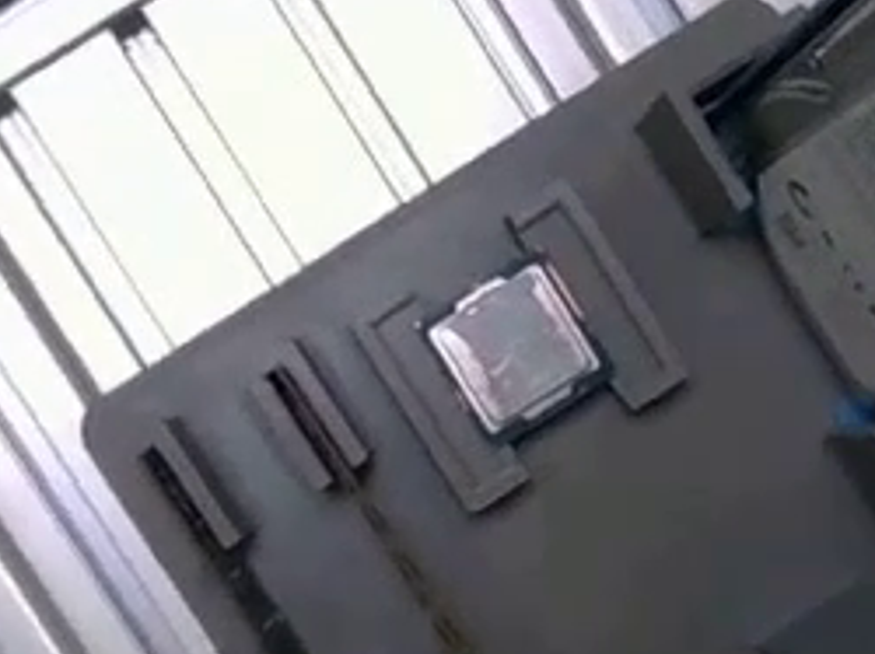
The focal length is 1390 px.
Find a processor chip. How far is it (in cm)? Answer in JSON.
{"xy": [519, 358], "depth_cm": 33.7}
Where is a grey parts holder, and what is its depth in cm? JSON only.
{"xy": [495, 638], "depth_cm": 35.1}
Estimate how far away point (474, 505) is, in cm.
34.1
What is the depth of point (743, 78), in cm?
30.4
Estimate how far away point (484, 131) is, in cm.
35.3
